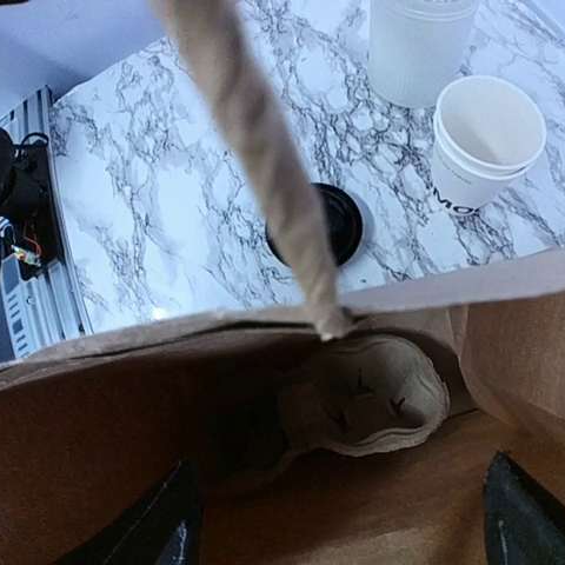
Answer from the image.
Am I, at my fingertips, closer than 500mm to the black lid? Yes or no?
yes
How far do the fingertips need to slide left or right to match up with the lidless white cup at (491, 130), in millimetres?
136mm to the right
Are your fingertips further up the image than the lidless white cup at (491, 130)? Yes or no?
no
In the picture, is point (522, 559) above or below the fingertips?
below
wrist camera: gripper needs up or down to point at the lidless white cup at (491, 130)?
up
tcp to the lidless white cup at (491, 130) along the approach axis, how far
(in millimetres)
approx. 289mm
